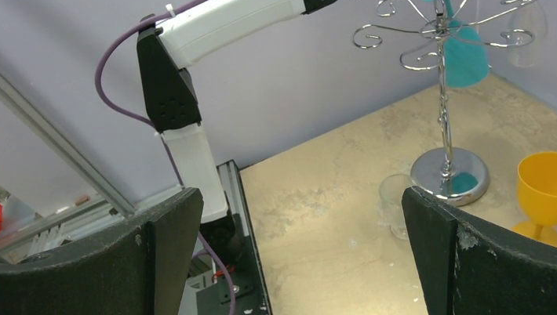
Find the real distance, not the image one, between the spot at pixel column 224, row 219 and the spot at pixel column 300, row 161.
approximately 30.6 cm

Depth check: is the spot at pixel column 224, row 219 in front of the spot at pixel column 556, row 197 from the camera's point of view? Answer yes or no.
no

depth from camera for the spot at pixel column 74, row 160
approximately 80.1 cm

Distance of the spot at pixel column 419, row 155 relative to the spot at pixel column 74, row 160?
approximately 77.2 cm

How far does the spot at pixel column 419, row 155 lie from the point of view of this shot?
approximately 73.0 cm

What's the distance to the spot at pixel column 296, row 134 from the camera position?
approximately 93.1 cm

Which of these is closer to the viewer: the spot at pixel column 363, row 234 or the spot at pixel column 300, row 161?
the spot at pixel column 363, row 234

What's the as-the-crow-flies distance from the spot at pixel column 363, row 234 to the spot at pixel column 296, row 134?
approximately 37.4 cm

